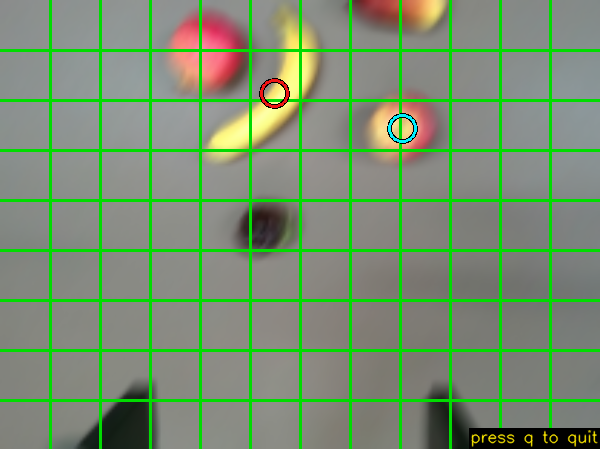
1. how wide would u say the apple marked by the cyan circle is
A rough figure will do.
7 cm
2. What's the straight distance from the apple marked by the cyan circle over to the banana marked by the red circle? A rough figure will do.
15 cm
